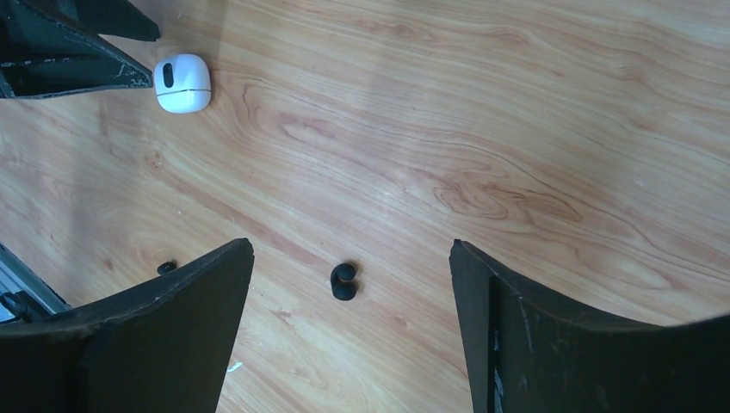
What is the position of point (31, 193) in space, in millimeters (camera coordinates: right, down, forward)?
(-451, -15, 500)

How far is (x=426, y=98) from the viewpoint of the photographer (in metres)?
0.224

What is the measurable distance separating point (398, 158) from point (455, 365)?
145 millimetres

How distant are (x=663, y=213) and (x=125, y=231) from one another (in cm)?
47.2

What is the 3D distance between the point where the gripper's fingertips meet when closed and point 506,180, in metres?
0.114

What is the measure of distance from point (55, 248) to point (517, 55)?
0.599 metres

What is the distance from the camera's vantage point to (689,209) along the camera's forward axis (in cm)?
17.5

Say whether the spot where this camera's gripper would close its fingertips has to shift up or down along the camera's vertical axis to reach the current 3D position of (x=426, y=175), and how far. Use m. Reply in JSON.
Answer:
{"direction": "up", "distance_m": 0.037}

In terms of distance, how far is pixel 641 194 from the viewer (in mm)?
183

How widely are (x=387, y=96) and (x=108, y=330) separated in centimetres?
20.2

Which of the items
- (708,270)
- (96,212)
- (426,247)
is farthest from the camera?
(96,212)

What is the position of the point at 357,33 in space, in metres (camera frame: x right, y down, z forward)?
(-0.002, -0.110, 0.237)

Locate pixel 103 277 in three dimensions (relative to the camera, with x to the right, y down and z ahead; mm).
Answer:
(-317, 90, 450)

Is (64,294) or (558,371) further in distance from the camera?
(64,294)

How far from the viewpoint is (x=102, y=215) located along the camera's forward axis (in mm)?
425

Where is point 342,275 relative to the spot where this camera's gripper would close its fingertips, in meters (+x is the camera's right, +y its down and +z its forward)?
(-0.008, 0.034, 0.120)

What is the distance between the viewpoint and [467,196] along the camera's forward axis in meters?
0.224

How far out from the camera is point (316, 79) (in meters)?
0.257

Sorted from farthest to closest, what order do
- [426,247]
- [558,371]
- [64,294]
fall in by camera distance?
[64,294] → [426,247] → [558,371]

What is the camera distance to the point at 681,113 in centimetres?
17.0

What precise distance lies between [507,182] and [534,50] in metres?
0.072

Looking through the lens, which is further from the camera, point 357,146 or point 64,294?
point 64,294

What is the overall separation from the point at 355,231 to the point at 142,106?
0.823 feet

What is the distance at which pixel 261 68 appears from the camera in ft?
0.912

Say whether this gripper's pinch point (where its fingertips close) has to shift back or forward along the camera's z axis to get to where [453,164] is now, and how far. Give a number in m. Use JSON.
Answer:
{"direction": "forward", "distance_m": 0.075}

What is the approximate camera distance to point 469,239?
229 mm

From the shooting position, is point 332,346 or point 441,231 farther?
point 332,346
